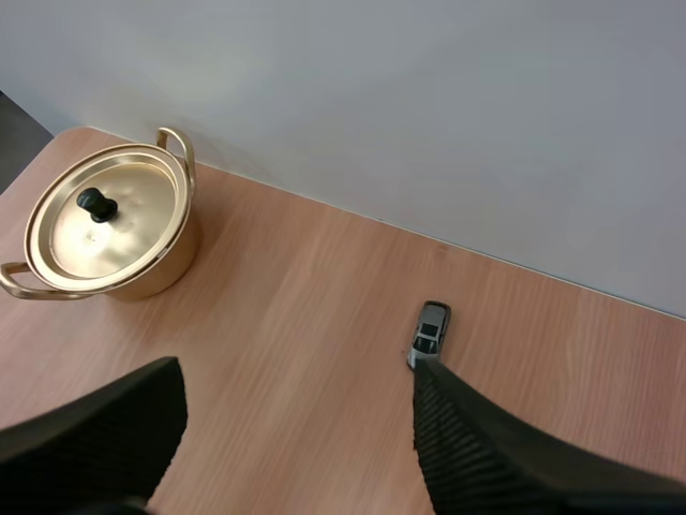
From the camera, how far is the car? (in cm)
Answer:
around 36.1 centimetres
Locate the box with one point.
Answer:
The camera can't see the box from here.
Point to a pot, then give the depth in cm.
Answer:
<102, 220>, 39.5 centimetres
